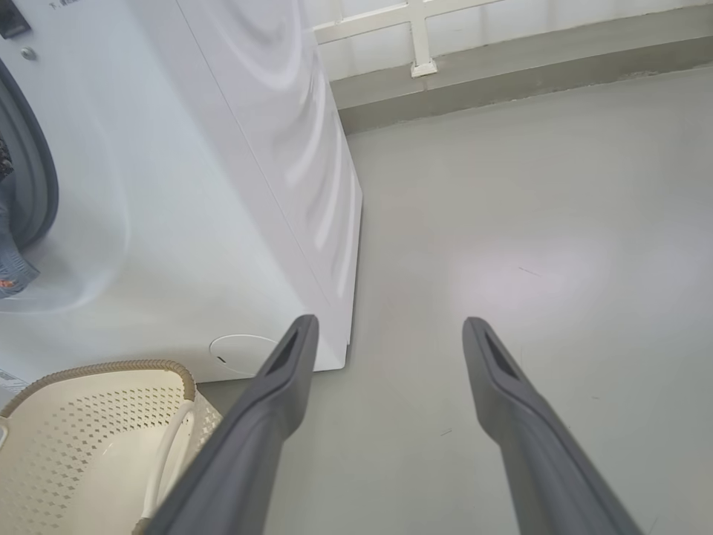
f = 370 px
Operator: Please tell me the depth of the white rail at <417, 45> as seen from the camera. Give it in metres. Digits only.
Robot: 0.942
Operator: The spot at <502, 299> vs the spot at <421, 172>, which is nearer the lens?
Robot: spot at <502, 299>
Operator: Which object lies further away from the lens, the spot at <394, 437> or the spot at <238, 61>?
Robot: spot at <394, 437>
Operator: I need to know: is the spot at <708, 195> over 1 m from the camera?
Robot: No
Operator: Can you measure the spot at <421, 172> to the white rail at <417, 45>? Give it in metres. Digits only.
Robot: 0.430
Operator: Camera distance of the spot at <350, 106>? Give it in metres. Digits only.
Robot: 0.941
